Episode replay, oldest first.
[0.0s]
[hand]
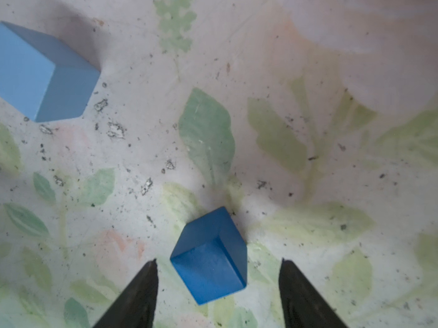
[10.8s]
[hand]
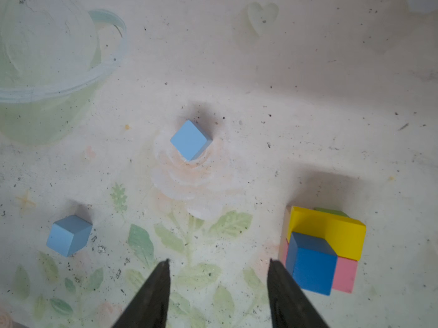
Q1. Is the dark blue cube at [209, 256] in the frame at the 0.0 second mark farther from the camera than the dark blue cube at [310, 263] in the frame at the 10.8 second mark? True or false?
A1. false

